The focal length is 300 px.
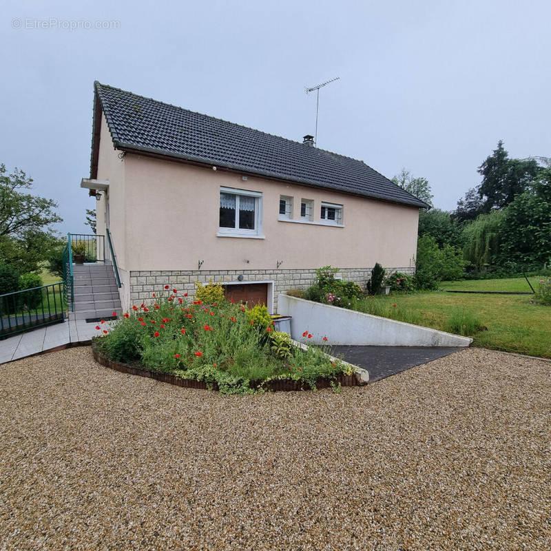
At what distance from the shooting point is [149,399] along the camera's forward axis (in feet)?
12.6

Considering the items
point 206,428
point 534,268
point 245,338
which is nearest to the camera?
point 206,428

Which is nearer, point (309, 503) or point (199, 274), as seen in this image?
point (309, 503)

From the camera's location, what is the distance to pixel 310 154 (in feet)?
44.3

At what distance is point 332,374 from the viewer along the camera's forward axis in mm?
4238

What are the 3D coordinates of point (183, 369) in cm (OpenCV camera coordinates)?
(-140, 143, 461)

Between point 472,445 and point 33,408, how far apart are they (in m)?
4.84

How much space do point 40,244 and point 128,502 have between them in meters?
17.2

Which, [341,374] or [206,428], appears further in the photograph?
[341,374]

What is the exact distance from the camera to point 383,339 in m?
6.86

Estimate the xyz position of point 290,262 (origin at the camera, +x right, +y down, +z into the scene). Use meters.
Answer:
(0.50, -0.43, 10.17)

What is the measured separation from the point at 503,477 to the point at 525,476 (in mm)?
188

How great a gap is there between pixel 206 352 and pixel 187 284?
13.3ft

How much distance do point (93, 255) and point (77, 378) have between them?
14.6 metres

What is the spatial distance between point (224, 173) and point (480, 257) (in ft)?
70.1

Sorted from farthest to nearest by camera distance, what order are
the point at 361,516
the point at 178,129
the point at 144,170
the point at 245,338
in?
the point at 178,129 → the point at 144,170 → the point at 245,338 → the point at 361,516

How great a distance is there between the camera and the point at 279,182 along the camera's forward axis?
9805mm

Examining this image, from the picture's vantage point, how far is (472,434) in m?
3.02

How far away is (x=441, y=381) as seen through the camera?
14.1 feet

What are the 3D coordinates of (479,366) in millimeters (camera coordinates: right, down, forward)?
(3201, 1436, 4766)

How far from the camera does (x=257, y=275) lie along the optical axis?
373 inches

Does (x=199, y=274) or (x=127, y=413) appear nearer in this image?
(x=127, y=413)

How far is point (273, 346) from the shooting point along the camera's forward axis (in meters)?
5.12
